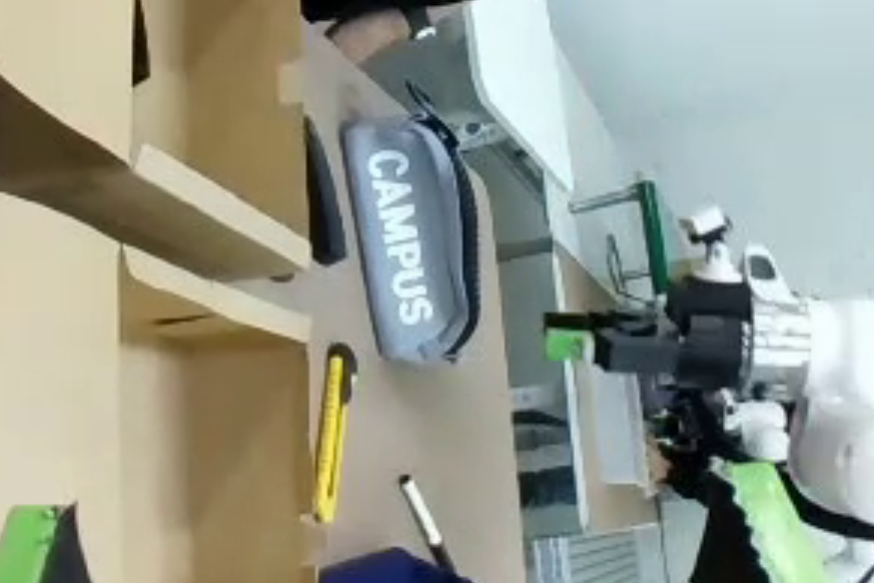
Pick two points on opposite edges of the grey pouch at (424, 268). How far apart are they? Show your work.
True size ≈ 21.2 cm
Edge pixels: (398, 119), (440, 359)
Size in the image = √((440 - 398)² + (359 - 119)²) = 244 px
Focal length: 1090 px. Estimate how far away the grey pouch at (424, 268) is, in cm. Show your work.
Depth = focal length × true size / size in the image = 1090 × 21.2 / 244 = 94.7 cm
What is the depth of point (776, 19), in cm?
310.8
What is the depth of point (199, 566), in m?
0.593
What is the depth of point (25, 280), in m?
0.380
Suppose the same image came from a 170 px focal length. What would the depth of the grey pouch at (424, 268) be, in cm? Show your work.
Depth = focal length × true size / size in the image = 170 × 21.2 / 244 = 14.8 cm
